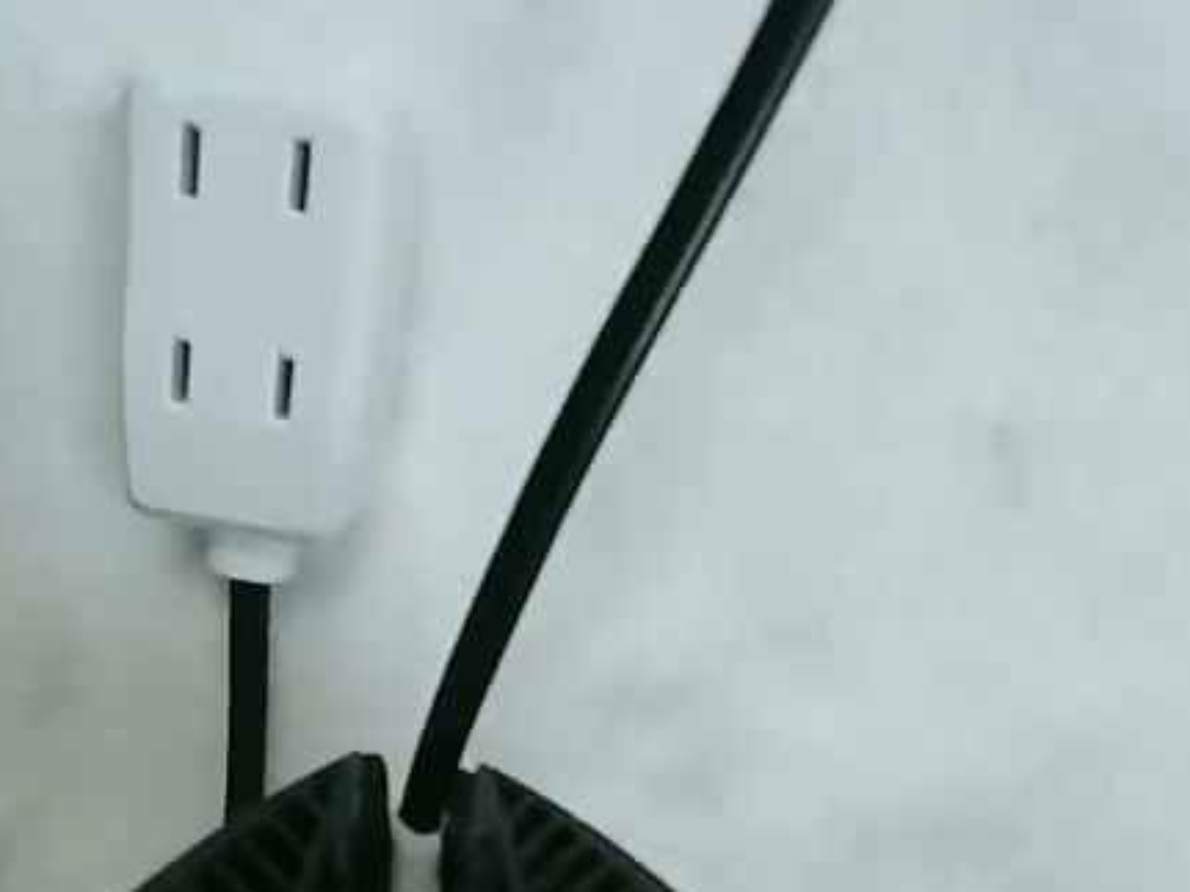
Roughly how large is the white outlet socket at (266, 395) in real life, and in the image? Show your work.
Real size ≈ 5.9 cm
Edge pixels: (261, 584), (274, 101)
Size in pixels = √((274 - 261)² + (584 - 101)²) = 483 px
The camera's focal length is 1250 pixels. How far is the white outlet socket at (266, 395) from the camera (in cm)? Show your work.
Depth = focal length × real size / size in pixels = 1250 × 5.9 / 483 = 15.3 cm
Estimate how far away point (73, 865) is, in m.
0.188
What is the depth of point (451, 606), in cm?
16.8
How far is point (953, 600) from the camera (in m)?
0.154
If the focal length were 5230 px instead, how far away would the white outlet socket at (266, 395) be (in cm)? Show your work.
Depth = focal length × real size / size in pixels = 5230 × 5.9 / 483 = 63.9 cm
